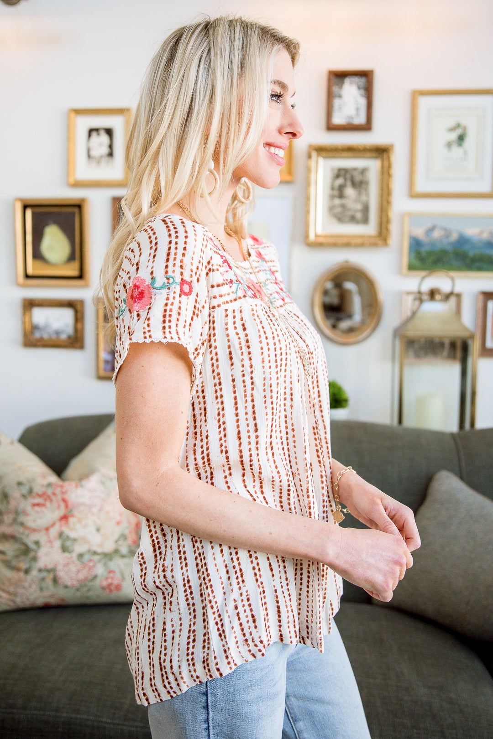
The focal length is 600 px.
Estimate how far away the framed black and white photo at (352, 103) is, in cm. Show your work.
Opposite edges: (350, 70), (350, 130)
Actual span ≈ 22.5 cm
Apparent span = 130 - 70 = 60 px
Depth = focal length · actual span / apparent span = 600 · 22.5 / 60 = 225.0 cm
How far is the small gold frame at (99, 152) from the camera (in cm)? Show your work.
Opposite edges: (99, 108), (99, 186)
Actual span ≈ 31.0 cm
Apparent span = 186 - 108 = 78 px
Depth = focal length · actual span / apparent span = 600 · 31.0 / 78 = 238.5 cm
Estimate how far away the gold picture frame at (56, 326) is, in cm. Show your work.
Opposite edges: (23, 324), (83, 324)
Actual span ≈ 24.9 cm
Apparent span = 83 - 23 = 60 px
Depth = focal length · actual span / apparent span = 600 · 24.9 / 60 = 249.0 cm
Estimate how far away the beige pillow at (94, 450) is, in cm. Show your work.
Opposite edges: (61, 478), (115, 425)
Actual span ≈ 23.8 cm
Apparent span = √((115 - 61)² + (478 - 425)²) = 76 px
Depth = focal length · actual span / apparent span = 600 · 23.8 / 76 = 187.9 cm
